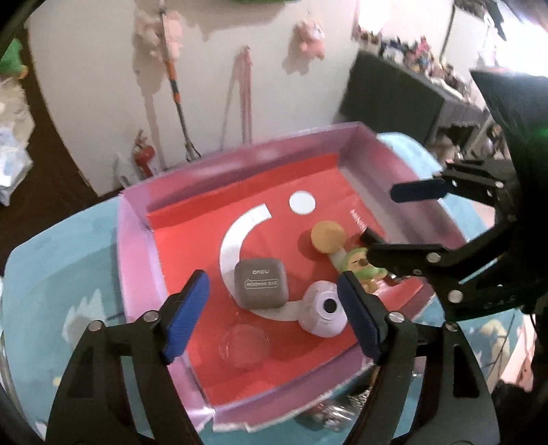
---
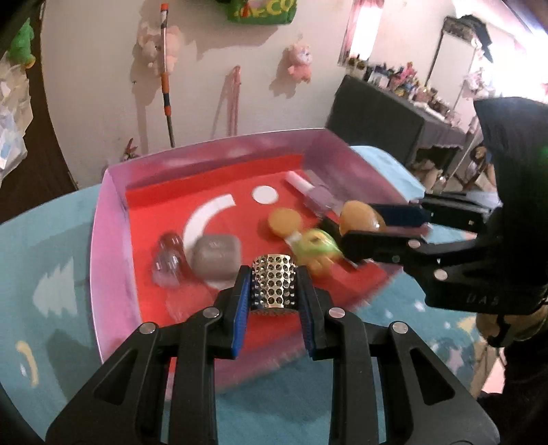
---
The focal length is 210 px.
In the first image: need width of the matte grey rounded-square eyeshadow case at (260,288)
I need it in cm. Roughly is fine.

It's about 5 centimeters across.

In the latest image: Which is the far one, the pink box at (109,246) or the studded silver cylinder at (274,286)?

That's the pink box.

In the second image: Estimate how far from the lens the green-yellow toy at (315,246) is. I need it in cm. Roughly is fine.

I'd say 19 centimeters.

